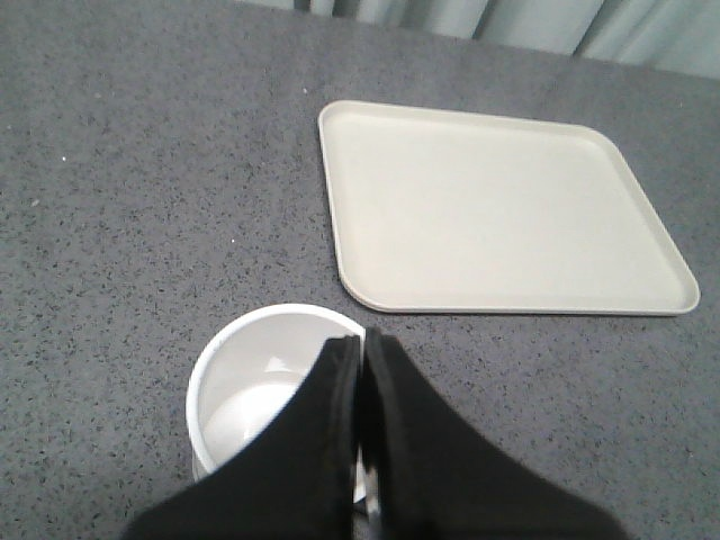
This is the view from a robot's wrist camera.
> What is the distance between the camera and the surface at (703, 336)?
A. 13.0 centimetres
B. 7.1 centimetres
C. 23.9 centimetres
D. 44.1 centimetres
D
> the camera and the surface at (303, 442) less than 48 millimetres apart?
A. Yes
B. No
B
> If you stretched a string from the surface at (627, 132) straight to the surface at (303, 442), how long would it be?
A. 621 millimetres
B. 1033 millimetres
A
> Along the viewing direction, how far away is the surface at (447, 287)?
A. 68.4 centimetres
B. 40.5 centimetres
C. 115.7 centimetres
B
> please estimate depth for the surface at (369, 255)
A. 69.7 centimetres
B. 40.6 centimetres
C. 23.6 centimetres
B
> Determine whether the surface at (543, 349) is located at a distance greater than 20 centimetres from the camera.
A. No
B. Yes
B
